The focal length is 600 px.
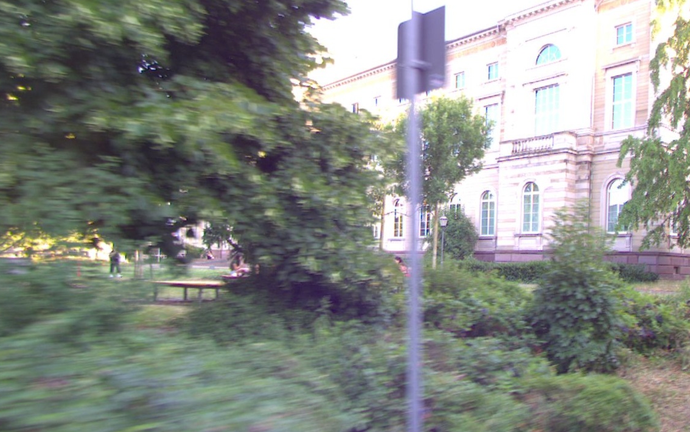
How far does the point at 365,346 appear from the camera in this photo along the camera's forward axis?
18.8ft

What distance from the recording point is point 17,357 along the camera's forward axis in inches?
131

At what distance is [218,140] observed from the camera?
600 centimetres

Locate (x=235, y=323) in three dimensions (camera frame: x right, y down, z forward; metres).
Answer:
(-1.06, 1.01, 5.90)

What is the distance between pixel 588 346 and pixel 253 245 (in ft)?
12.1

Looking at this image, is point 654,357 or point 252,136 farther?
point 654,357

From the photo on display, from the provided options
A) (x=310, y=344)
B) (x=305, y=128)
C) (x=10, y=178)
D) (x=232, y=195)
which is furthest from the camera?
(x=305, y=128)

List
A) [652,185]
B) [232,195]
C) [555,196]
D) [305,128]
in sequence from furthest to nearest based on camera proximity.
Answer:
[555,196]
[652,185]
[305,128]
[232,195]

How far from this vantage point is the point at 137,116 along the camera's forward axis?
4.59 metres

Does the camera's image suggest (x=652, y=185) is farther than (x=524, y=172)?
No

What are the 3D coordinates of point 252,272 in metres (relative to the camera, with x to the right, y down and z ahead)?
(-1.04, 0.62, 6.91)

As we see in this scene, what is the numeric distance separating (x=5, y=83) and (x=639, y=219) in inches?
1185

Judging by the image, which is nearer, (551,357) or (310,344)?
(310,344)

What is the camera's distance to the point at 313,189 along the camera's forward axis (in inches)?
241

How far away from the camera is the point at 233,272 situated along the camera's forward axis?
681 centimetres

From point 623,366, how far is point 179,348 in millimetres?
4965

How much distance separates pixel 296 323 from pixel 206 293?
0.92m

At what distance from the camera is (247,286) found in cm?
660

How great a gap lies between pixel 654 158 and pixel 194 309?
28.0 m

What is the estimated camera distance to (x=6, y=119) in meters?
4.75

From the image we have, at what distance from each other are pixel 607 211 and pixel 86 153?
36.4 meters

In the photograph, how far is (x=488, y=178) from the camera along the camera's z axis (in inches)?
1749

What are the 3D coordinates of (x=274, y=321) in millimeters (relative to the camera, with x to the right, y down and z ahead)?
(-697, 1017, 6048)
